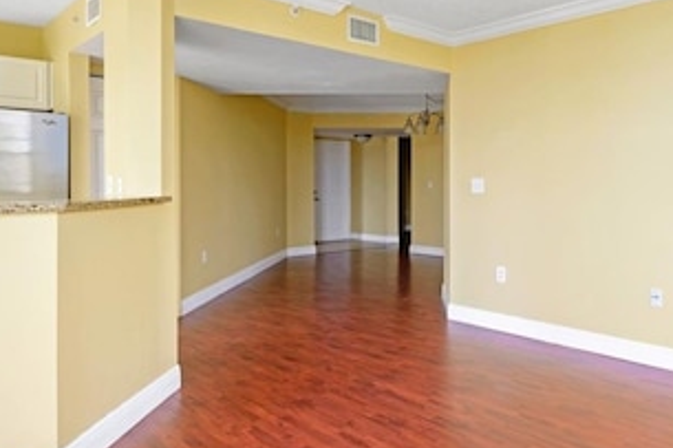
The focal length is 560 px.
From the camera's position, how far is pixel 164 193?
3.28 metres

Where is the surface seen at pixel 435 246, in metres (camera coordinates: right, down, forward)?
(1.77, 0.36, 9.43)

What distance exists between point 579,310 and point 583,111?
1.46 m

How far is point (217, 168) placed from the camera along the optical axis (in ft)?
20.9

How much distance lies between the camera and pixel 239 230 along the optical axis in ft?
23.1

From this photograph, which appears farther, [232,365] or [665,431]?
[232,365]

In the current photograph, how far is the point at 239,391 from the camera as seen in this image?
339 centimetres

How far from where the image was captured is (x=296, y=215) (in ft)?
30.0

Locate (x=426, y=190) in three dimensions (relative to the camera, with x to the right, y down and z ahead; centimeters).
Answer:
(163, -60, 953)

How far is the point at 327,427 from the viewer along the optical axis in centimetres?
284

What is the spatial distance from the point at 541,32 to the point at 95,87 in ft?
11.7

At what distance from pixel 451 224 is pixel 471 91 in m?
1.18

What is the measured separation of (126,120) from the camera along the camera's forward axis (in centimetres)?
324

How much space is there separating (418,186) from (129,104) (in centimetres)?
696

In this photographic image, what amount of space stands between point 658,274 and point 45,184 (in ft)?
14.4

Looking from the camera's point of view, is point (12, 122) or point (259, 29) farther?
point (12, 122)

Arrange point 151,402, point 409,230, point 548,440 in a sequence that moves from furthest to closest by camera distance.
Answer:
point 409,230 → point 151,402 → point 548,440

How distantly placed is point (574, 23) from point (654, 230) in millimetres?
1615

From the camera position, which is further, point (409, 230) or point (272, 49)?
point (409, 230)

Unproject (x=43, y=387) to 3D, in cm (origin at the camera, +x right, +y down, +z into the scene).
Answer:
(-112, 63, 237)

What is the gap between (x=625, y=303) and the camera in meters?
3.65

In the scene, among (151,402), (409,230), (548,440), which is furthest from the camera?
(409,230)

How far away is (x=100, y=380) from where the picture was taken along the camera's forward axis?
8.89 ft
